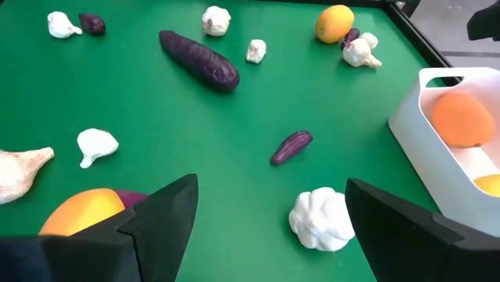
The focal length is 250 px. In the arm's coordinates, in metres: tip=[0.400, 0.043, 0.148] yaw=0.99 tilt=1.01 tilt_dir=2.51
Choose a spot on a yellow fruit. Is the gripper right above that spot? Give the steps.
Yellow fruit: at (336, 20)
Where the gripper would land: (250, 263)
Offset right in the image ≈ 0.141 m
Offset up in the image ≈ 0.369 m
Image right, in the arm's axes = (cos(yaw), sin(yaw)) = (cos(0.99), sin(0.99)) = (0.549, 0.836)
Image up, in the arm's axes = (-sin(yaw), cos(yaw)) = (-0.836, 0.549)
Move = offset right × image right + offset up × image up = 0.141 × (0.549, 0.836) + 0.369 × (-0.836, 0.549) = (-0.231, 0.320) m
Goal = tip + move = (0.400, 0.043) + (-0.231, 0.320) = (0.169, 0.363) m
Distance to move = √((-0.231)² + 0.320²) = 0.395 m
Lined up (within 0.02 m)? 0.395 ≥ 0.02, so no
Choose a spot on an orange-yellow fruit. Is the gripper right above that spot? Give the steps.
Orange-yellow fruit: at (96, 204)
Where the gripper would land: (250, 263)
Offset right in the image ≈ -0.124 m
Offset up in the image ≈ 0.029 m
Image right, in the arm's axes = (cos(yaw), sin(yaw)) = (cos(0.99), sin(0.99)) = (0.549, 0.836)
Image up, in the arm's axes = (-sin(yaw), cos(yaw)) = (-0.836, 0.549)
Move = offset right × image right + offset up × image up = -0.124 × (0.549, 0.836) + 0.029 × (-0.836, 0.549) = (-0.092, -0.088) m
Goal = tip + move = (0.400, 0.043) + (-0.092, -0.088) = (0.308, -0.045) m
Distance to move = √((-0.092)² + (-0.088)²) = 0.127 m
Lined up (within 0.02 m)? 0.127 ≥ 0.02, so no
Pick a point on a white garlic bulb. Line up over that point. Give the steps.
White garlic bulb: at (63, 30)
Where the gripper would land: (250, 263)
Offset right in the image ≈ -0.270 m
Offset up in the image ≈ 0.289 m
Image right, in the arm's axes = (cos(yaw), sin(yaw)) = (cos(0.99), sin(0.99)) = (0.549, 0.836)
Image up, in the arm's axes = (-sin(yaw), cos(yaw)) = (-0.836, 0.549)
Move = offset right × image right + offset up × image up = -0.270 × (0.549, 0.836) + 0.289 × (-0.836, 0.549) = (-0.390, -0.067) m
Goal = tip + move = (0.400, 0.043) + (-0.390, -0.067) = (0.010, -0.024) m
Distance to move = √((-0.390)² + (-0.067)²) = 0.396 m
Lined up already (within 0.02 m)? 0.396 ≥ 0.02, so no
